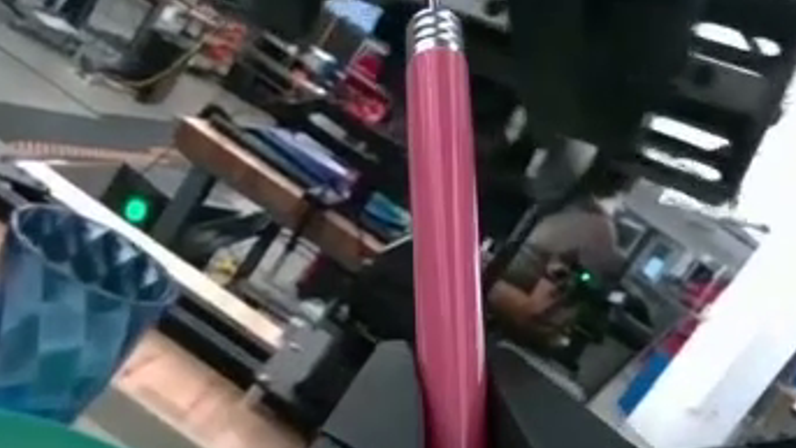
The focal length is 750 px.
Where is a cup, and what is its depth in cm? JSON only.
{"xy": [77, 293], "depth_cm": 35.1}
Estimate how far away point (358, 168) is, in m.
1.840
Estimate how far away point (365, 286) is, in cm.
60.3
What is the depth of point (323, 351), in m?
0.692
